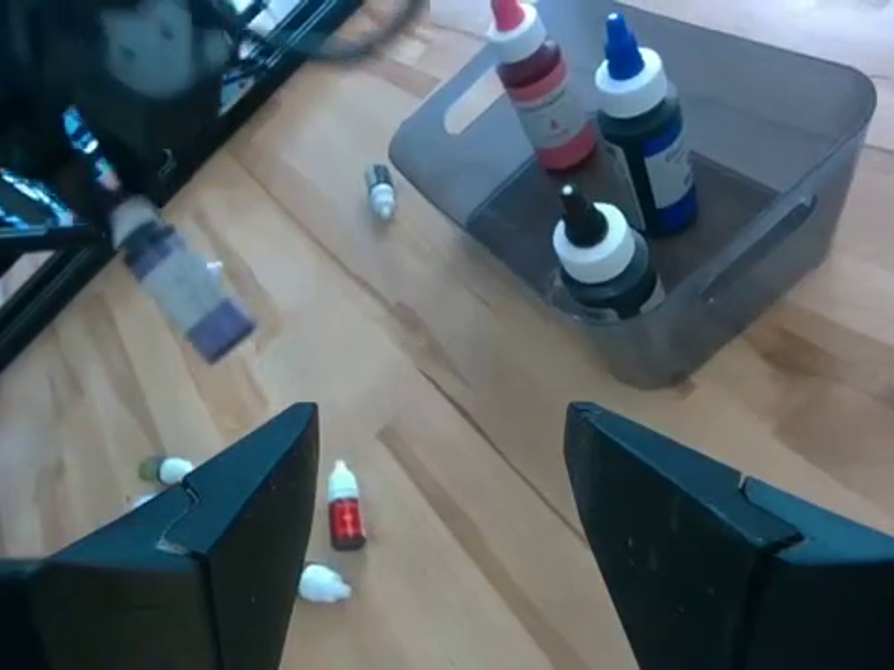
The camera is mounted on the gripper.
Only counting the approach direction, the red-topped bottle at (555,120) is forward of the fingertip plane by 0.265 m.
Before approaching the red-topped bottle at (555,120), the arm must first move 0.077 m right and 0.048 m up.
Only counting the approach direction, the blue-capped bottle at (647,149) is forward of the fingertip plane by 0.181 m.
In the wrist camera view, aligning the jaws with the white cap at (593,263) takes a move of 0.060 m right and 0.002 m up.
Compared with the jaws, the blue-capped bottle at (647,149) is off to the right.
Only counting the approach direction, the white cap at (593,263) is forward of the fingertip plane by 0.119 m.
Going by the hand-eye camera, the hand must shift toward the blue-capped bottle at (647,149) up.
